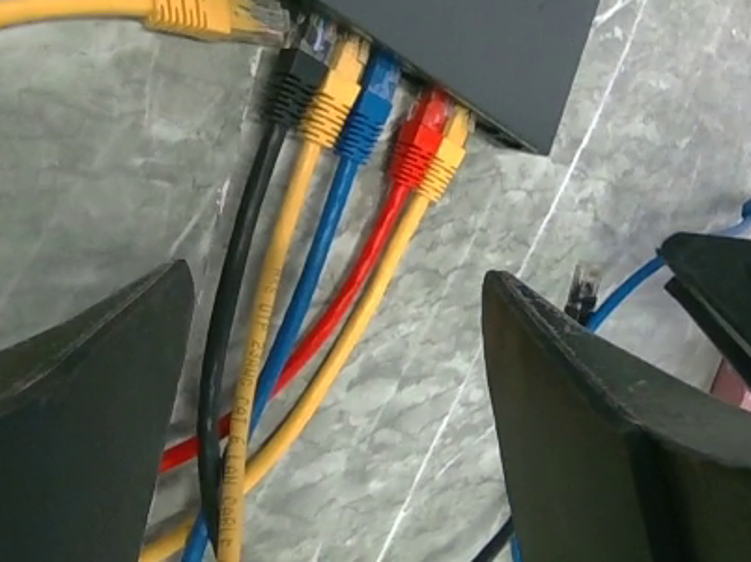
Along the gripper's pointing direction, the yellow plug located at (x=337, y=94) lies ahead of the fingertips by 3.3in.
